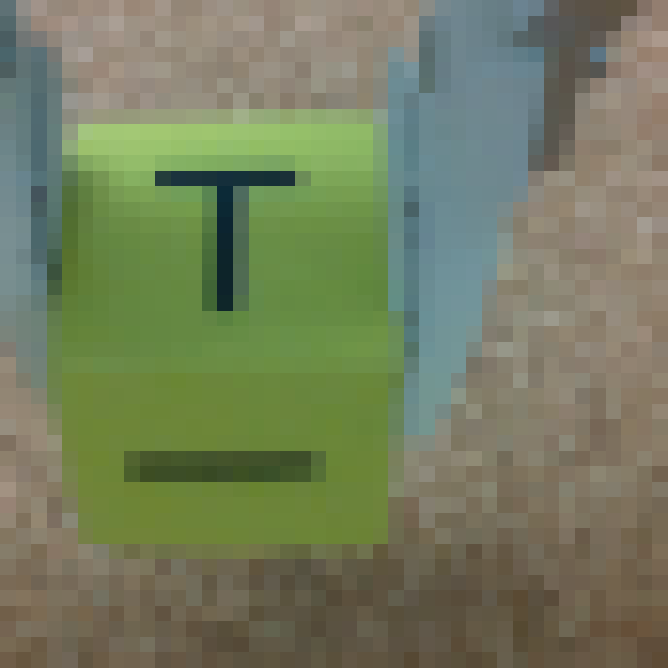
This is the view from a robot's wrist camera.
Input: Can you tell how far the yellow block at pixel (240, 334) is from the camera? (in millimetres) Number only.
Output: 175
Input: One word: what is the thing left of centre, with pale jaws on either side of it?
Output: block
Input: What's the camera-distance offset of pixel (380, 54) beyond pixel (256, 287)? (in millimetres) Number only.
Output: 145
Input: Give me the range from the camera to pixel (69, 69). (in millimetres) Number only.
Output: 322
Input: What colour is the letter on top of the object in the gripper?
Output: dark navy, nearly black
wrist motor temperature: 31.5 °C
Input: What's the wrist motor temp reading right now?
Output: The wrist motor is reading 31.5 °C.
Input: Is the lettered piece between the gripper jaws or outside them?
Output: between the jaws
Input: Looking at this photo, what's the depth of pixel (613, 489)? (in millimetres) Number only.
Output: 248
